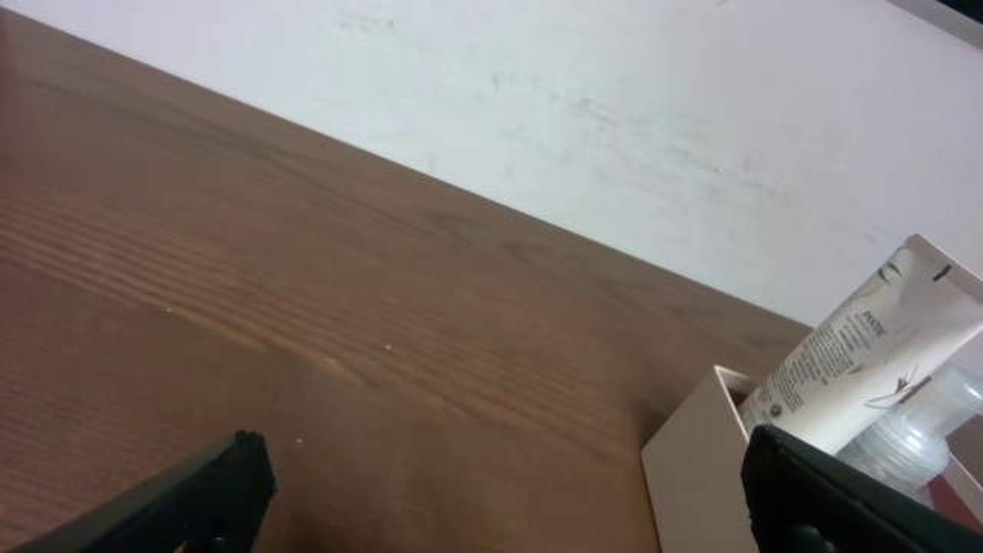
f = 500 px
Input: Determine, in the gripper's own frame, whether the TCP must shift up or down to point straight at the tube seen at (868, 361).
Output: The gripper should go down.
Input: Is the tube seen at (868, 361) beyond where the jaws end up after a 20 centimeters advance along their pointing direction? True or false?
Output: False.
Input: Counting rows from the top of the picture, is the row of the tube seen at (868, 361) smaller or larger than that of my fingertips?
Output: The row number is smaller for the tube seen at (868, 361).
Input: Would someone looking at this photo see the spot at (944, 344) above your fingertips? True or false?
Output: True.
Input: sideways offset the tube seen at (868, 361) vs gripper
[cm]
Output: Approximately 17.4 centimeters to the right.
